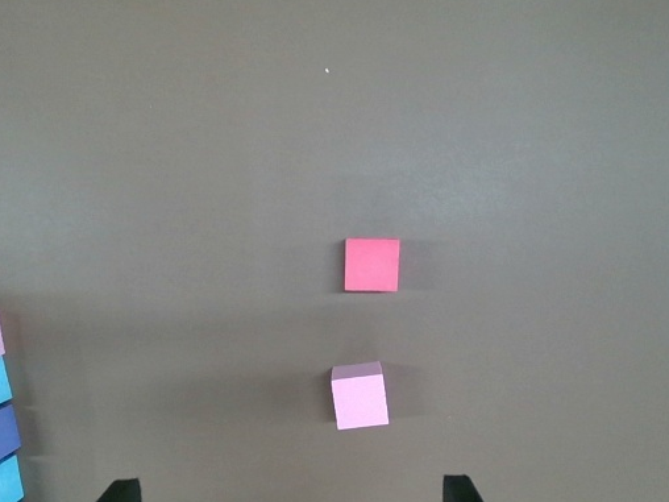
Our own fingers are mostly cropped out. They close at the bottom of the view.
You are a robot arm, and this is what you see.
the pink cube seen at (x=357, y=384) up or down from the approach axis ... down
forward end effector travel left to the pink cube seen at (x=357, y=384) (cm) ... 42
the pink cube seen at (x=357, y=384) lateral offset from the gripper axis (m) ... right 0.05
